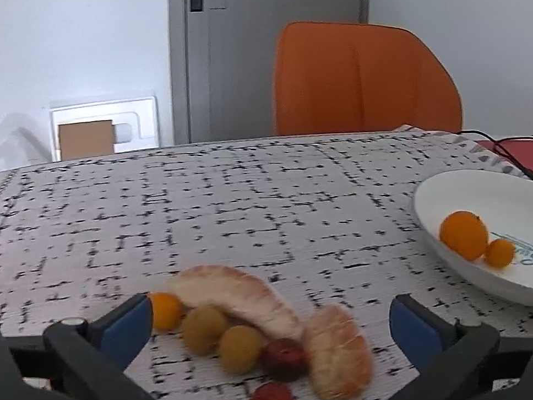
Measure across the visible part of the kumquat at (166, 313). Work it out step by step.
Actual size ≈ 2.4 cm
Opposite edges: (164, 292), (169, 331)
Size in the image = sqrt((169 - 164)^2 + (331 - 292)^2) = 39 px
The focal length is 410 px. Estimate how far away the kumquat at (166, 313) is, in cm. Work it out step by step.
Distance from the camera = focal length * actual size / size in the image = 410 * 2.4 / 39 = 25.2 cm
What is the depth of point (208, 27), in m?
1.554
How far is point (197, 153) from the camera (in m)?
0.510
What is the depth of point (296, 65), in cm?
75.1
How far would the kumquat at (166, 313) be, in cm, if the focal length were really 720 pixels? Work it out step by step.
Distance from the camera = focal length * actual size / size in the image = 720 * 2.4 / 39 = 44.3 cm
